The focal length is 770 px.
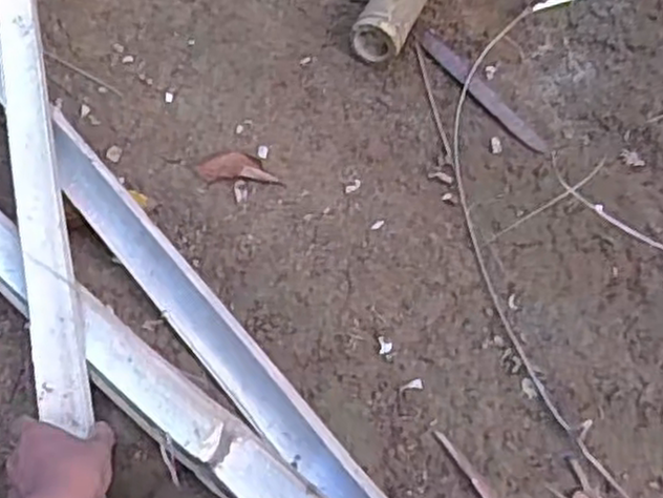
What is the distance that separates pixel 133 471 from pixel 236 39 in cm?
48.7

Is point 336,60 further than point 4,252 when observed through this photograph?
Yes

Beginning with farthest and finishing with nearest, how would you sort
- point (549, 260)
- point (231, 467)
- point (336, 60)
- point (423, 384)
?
point (336, 60)
point (549, 260)
point (423, 384)
point (231, 467)

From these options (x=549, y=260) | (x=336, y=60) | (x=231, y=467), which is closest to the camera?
(x=231, y=467)

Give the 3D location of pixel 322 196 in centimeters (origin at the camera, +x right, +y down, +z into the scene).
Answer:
(-1.1, -5.4, 79.1)

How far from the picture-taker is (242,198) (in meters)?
0.782

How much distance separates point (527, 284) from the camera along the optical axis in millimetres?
755

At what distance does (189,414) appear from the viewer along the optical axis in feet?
2.086

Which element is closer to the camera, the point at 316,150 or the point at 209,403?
the point at 209,403

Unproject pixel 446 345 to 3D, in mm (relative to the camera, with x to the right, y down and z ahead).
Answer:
(103, 87, 722)

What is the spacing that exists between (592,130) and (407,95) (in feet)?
0.656

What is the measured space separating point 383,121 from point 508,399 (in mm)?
321

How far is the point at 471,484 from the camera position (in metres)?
0.667

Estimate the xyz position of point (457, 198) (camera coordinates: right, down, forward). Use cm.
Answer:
(12.6, -5.2, 79.2)

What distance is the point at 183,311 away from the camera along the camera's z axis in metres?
0.685

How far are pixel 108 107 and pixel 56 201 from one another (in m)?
0.168

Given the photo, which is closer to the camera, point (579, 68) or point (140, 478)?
point (140, 478)

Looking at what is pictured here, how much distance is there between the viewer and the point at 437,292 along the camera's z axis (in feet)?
2.455

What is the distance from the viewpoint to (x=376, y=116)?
0.845 m

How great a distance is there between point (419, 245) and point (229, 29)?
0.340 m

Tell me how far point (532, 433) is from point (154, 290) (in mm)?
356

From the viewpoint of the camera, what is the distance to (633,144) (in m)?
0.843

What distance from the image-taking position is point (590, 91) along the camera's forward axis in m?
0.868
